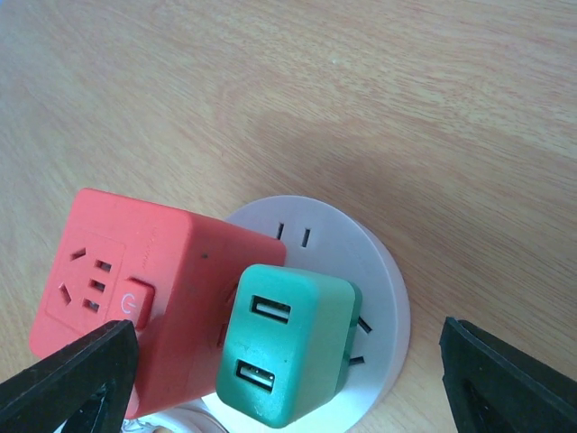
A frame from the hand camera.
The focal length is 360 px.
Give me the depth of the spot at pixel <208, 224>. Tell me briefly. 0.11m.
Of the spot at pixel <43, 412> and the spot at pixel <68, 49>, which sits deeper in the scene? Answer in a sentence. The spot at pixel <68, 49> is the farther one.
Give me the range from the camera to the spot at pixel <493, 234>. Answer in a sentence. I'd estimate 0.14m.
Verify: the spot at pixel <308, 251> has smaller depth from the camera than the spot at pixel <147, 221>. No.
